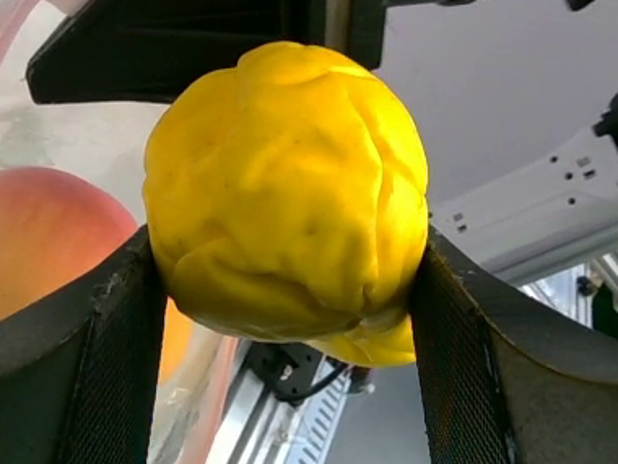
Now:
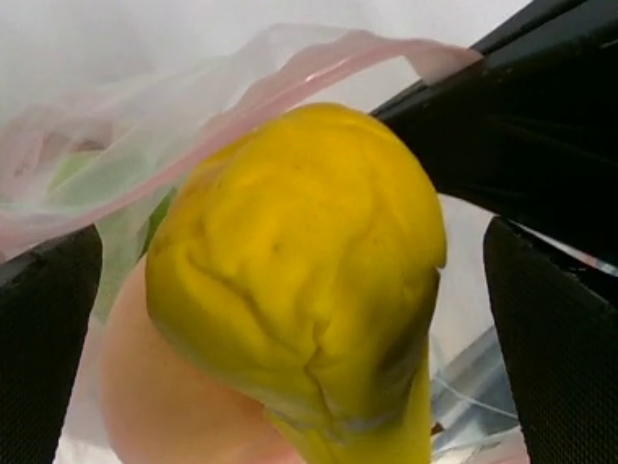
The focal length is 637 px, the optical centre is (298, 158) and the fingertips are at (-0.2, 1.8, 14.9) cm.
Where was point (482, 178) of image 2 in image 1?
[139, 76]
